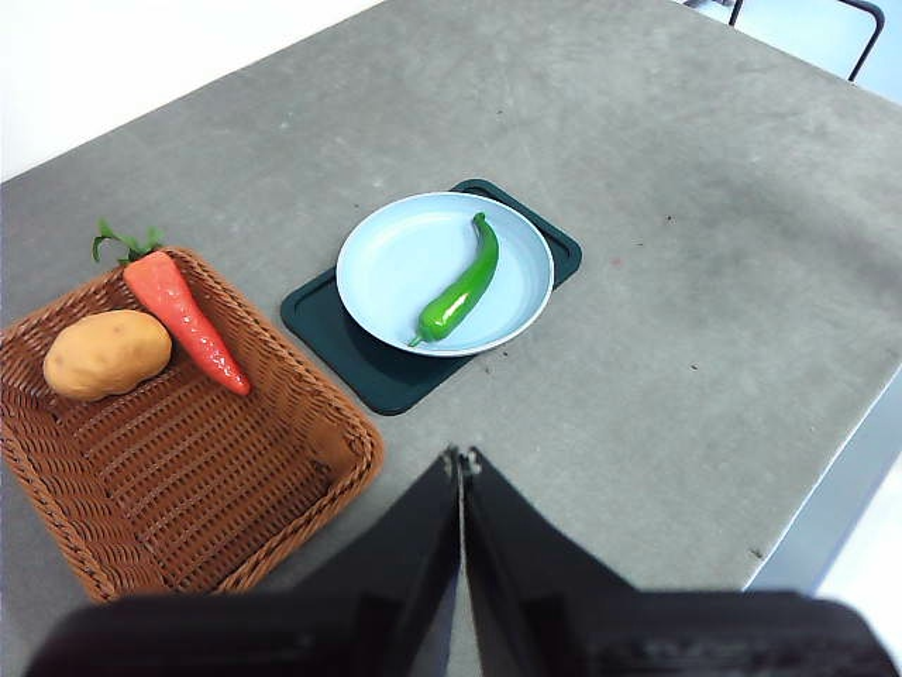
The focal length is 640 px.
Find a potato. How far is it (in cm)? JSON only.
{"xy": [104, 353], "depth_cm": 48.3}
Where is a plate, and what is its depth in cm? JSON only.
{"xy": [412, 247], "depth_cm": 64.0}
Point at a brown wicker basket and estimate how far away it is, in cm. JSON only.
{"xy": [179, 485], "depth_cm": 47.9}
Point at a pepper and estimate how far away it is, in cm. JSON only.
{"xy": [446, 310], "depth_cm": 56.8}
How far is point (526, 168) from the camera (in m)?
0.717
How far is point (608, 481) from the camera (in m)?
0.503
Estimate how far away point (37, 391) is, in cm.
50.9
